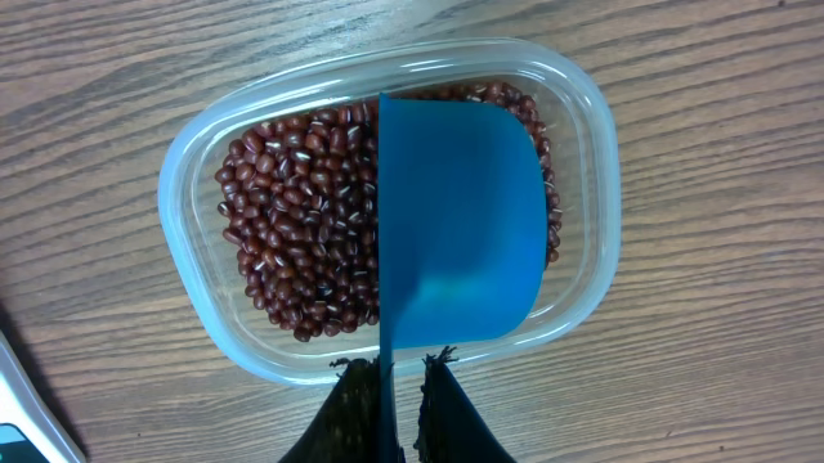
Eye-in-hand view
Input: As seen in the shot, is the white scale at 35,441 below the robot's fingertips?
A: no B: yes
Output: B
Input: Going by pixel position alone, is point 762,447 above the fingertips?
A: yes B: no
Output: B
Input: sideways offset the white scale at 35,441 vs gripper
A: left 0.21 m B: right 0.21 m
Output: A
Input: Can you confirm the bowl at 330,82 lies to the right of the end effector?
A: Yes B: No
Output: B
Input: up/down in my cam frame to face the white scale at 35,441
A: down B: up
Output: A
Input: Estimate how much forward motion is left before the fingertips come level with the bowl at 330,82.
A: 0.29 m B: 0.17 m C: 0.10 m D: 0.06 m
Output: D
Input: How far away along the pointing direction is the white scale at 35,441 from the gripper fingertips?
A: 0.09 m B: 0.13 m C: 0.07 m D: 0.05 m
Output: A
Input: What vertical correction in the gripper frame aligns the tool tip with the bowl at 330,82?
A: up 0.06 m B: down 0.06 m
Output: A
